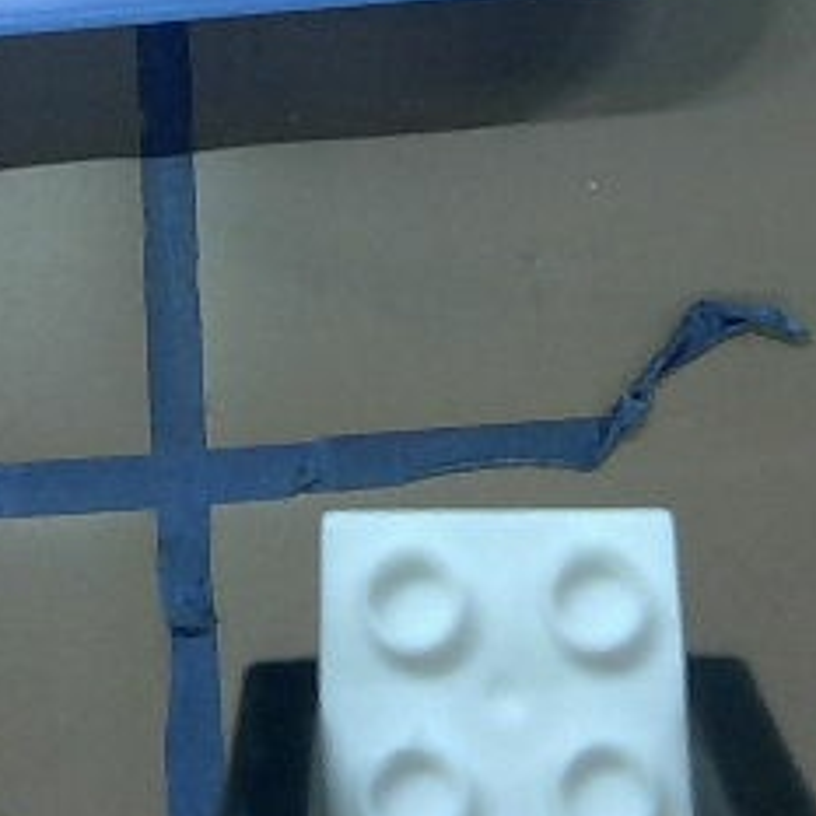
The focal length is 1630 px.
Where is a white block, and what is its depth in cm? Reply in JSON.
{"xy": [502, 649], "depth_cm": 14.2}
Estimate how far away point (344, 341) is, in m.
0.306
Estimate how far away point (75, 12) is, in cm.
28.9
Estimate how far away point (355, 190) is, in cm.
31.6
